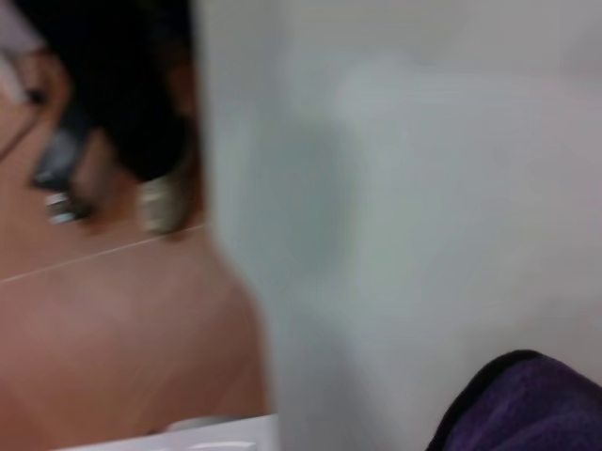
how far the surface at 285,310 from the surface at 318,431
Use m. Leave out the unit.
0.054

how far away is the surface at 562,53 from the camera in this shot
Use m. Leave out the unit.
0.258

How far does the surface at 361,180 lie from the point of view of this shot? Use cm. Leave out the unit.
26.9

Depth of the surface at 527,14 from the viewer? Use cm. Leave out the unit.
27.1

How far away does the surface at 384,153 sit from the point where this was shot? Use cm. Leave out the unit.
27.1

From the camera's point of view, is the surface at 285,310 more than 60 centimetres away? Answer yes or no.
No.

